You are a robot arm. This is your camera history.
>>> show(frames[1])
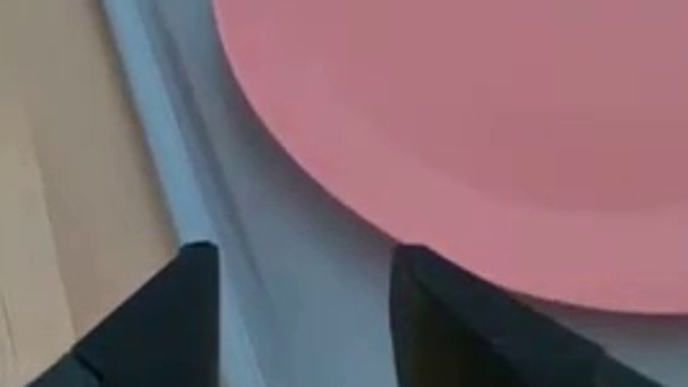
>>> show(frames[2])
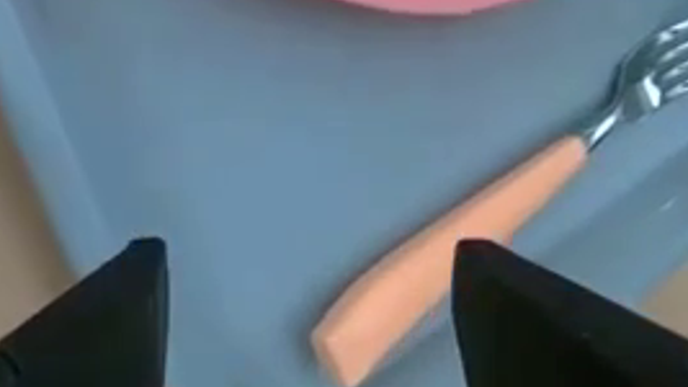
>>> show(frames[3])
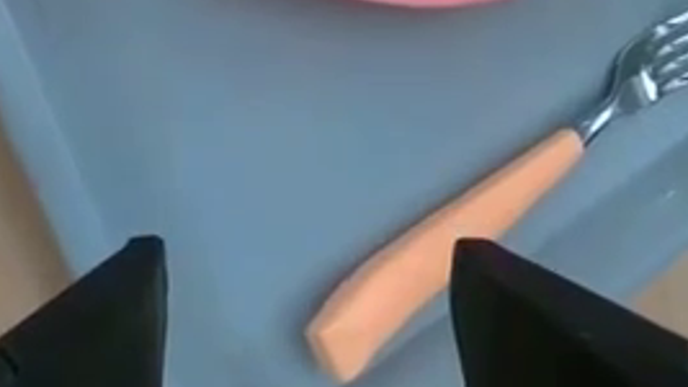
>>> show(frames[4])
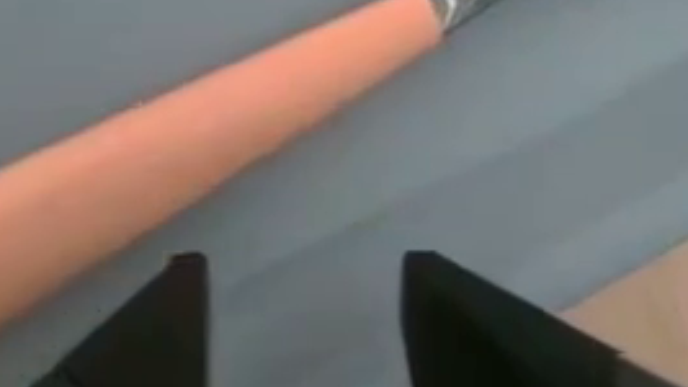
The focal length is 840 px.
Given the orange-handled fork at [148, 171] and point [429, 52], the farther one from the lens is point [429, 52].
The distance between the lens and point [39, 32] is eleven centimetres.
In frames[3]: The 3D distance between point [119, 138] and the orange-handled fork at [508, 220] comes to twelve centimetres.
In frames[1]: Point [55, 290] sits twenty-four centimetres from the camera.
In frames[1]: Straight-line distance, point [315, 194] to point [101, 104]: eight centimetres.
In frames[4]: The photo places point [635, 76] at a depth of sixteen centimetres.
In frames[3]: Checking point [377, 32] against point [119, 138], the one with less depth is point [119, 138].
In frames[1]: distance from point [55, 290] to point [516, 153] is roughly fifteen centimetres
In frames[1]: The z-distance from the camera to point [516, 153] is twenty-seven centimetres.
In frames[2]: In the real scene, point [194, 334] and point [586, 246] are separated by fourteen centimetres, point to point.
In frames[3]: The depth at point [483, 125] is twenty-six centimetres.
